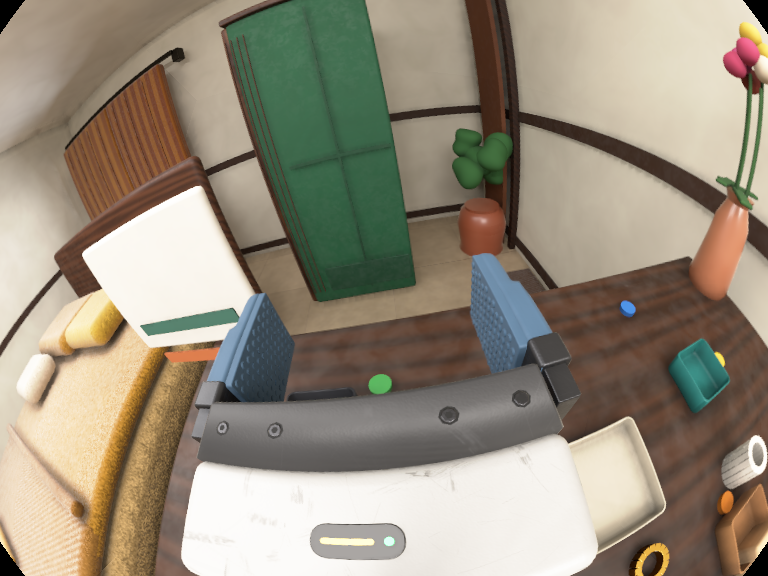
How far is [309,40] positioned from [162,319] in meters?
1.346

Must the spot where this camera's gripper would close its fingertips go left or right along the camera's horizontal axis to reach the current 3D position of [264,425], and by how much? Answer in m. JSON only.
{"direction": "left", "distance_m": 0.026}

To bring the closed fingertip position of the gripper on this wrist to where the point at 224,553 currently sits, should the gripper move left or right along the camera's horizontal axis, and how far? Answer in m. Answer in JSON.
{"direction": "left", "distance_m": 0.030}

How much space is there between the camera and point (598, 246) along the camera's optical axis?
99.8 cm

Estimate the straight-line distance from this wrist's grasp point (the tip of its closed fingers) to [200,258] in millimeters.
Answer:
198

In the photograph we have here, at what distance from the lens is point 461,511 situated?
0.129 feet

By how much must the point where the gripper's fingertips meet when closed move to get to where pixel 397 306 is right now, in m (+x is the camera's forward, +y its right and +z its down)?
(1.626, 0.091, 0.109)

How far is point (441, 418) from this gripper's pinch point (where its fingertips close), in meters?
0.079

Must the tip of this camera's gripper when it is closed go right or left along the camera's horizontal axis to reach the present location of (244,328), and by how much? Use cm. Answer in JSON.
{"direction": "left", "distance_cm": 5.2}

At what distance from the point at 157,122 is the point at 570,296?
2.820 meters

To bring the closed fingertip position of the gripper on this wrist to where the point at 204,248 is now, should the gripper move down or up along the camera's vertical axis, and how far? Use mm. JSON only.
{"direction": "up", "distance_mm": 45}

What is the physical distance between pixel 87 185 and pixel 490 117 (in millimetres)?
3939

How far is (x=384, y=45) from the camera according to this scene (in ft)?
5.198

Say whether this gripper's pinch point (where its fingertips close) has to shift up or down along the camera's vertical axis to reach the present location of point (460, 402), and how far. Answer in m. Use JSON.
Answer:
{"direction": "down", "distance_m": 0.019}

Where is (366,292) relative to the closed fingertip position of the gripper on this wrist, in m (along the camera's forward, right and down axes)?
(1.748, -0.113, 0.022)

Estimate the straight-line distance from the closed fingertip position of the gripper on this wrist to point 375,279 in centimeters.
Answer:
166.6

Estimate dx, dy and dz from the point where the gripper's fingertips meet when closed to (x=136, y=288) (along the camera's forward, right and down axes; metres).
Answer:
(0.109, -0.292, -0.008)

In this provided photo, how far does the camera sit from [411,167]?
7.461 ft

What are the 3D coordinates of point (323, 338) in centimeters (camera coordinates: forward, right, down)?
(43.0, -9.6, 8.0)

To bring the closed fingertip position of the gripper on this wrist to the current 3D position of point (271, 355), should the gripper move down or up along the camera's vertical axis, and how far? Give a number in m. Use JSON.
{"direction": "down", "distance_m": 0.022}
